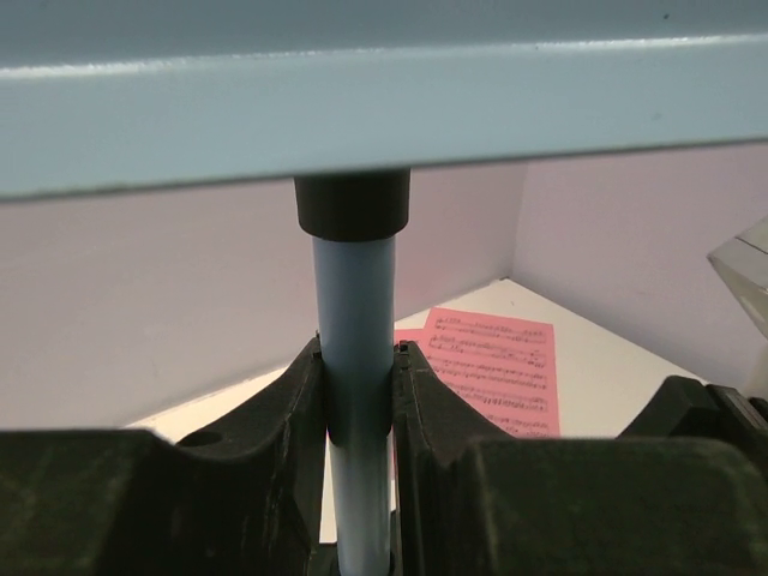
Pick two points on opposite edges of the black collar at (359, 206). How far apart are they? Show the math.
True span: about 2.5 cm
Opposite edges: (297, 211), (409, 203)
Span in pixels = sqrt((409 - 297)^2 + (211 - 203)^2) = 112 px
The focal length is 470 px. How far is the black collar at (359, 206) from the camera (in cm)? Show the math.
Depth = focal length * true span / span in pixels = 470 * 2.5 / 112 = 10.5 cm
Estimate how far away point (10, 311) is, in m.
0.467
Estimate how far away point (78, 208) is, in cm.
46.4
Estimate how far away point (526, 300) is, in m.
0.869
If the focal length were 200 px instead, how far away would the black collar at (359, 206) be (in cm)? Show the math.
Depth = focal length * true span / span in pixels = 200 * 2.5 / 112 = 4.5 cm
